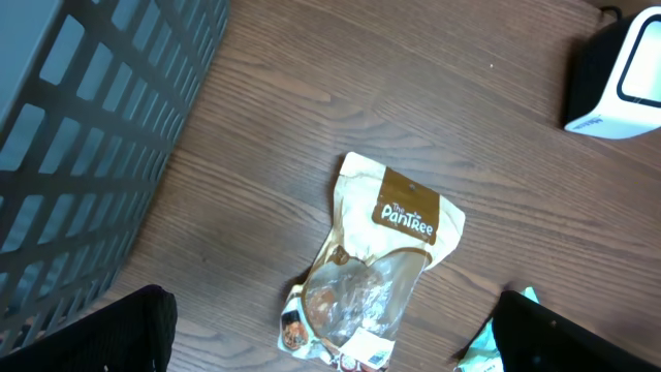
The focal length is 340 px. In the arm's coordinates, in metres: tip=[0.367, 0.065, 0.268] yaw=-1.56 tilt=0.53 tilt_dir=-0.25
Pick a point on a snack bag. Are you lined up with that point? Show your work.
Snack bag: pixel (398, 223)
Going straight down, the gripper lands at: (292, 231)
Offset right in the image: about 0.101 m
Offset up in the image: about 0.011 m
Image right, in the arm's axes = (cos(yaw), sin(yaw)) = (cos(-1.56), sin(-1.56)) = (0.011, -1.000)
Image up, in the arm's axes = (-sin(yaw), cos(yaw)) = (1.000, 0.011)
Move = offset right * image right + offset up * image up = 0.101 * (0.011, -1.000) + 0.011 * (1.000, 0.011) = (0.012, -0.101) m
Goal = tip + move = (0.367, 0.065) + (0.012, -0.101) = (0.379, -0.036) m
Length of the move = sqrt(0.012^2 + (-0.101)^2) = 0.102 m
Lined up (within 0.02 m)? 0.102 >= 0.02, so no
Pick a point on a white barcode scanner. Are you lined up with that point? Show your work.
White barcode scanner: pixel (614, 103)
Going straight down, the gripper lands at: (292, 231)
Offset right in the image: about 0.336 m
Offset up in the image: about 0.138 m
Image right, in the arm's axes = (cos(yaw), sin(yaw)) = (cos(-1.56), sin(-1.56)) = (0.011, -1.000)
Image up, in the arm's axes = (-sin(yaw), cos(yaw)) = (1.000, 0.011)
Move = offset right * image right + offset up * image up = 0.336 * (0.011, -1.000) + 0.138 * (1.000, 0.011) = (0.142, -0.334) m
Goal = tip + move = (0.367, 0.065) + (0.142, -0.334) = (0.509, -0.269) m
Length of the move = sqrt(0.142^2 + (-0.334)^2) = 0.363 m
Lined up (within 0.02 m)? 0.363 >= 0.02, so no
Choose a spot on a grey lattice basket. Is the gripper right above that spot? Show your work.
Grey lattice basket: pixel (106, 58)
Going straight down, the gripper lands at: (292, 231)
Offset right in the image: about -0.100 m
Offset up in the image: about 0.099 m
Image right, in the arm's axes = (cos(yaw), sin(yaw)) = (cos(-1.56), sin(-1.56)) = (0.011, -1.000)
Image up, in the arm's axes = (-sin(yaw), cos(yaw)) = (1.000, 0.011)
Move = offset right * image right + offset up * image up = -0.100 * (0.011, -1.000) + 0.099 * (1.000, 0.011) = (0.098, 0.101) m
Goal = tip + move = (0.367, 0.065) + (0.098, 0.101) = (0.465, 0.166) m
Length of the move = sqrt(0.098^2 + 0.101^2) = 0.141 m
Lined up (within 0.02 m)? 0.141 >= 0.02, so no
